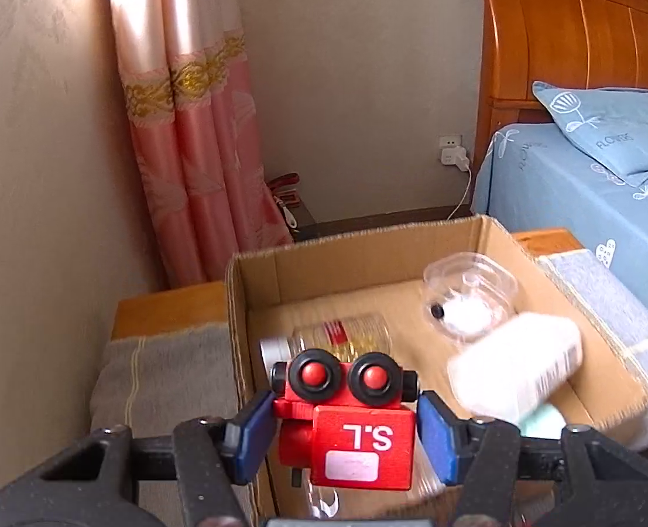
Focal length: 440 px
[request] So how far is the wooden headboard at [617, 32] from the spot at [384, 459]?
[reply] Roughly 62.9 inches.
[request] Let me know the depth of the wooden headboard at [617, 32].
[reply] Roughly 42.2 inches.
[request] please estimate depth for the cardboard box at [371, 249]
[reply] Roughly 15.5 inches.
[request] What's the straight distance from the spot at [299, 227] over to the cardboard box at [371, 249]?
[reply] Roughly 32.6 inches.
[request] What's the additional depth of the spot at [461, 91] compared with the spot at [576, 447]?
[reply] Roughly 47.4 inches.
[request] Does the gap between the lens and the spot at [95, 188] exceed 40 inches?
[reply] No.
